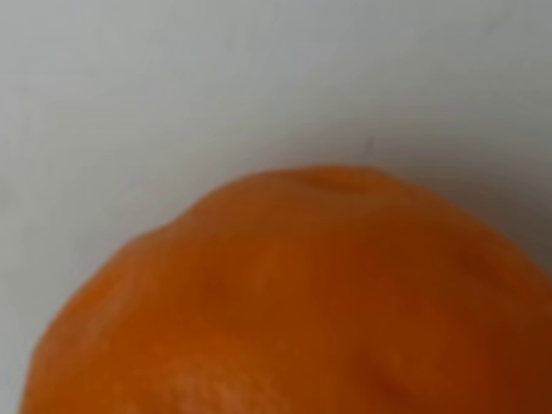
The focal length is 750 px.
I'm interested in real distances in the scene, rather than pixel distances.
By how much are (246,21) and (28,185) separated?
4.5cm

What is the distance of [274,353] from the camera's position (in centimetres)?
6.9

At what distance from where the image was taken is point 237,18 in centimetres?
11.7

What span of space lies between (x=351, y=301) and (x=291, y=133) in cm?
5.6

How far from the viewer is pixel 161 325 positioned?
0.072 m

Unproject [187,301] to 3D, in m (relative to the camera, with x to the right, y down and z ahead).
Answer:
(-0.009, 0.009, 0.073)

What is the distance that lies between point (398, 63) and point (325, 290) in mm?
57

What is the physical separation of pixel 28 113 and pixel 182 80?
2.6 cm

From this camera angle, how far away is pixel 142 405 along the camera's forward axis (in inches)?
2.78

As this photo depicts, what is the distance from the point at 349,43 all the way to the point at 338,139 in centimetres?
1.5

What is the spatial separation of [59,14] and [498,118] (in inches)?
2.73

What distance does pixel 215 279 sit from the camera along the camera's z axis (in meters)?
0.073

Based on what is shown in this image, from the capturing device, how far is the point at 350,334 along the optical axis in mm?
68

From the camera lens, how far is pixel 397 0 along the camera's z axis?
11.4 centimetres

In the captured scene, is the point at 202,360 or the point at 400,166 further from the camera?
the point at 400,166

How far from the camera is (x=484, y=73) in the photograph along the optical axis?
4.55 inches

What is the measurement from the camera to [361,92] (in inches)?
4.65

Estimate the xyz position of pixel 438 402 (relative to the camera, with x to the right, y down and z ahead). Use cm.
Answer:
(1.5, 1.8, 6.7)

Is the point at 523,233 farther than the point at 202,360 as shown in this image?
Yes

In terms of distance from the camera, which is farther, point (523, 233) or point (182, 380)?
point (523, 233)

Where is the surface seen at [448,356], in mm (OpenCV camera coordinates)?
(16, 14, 68)
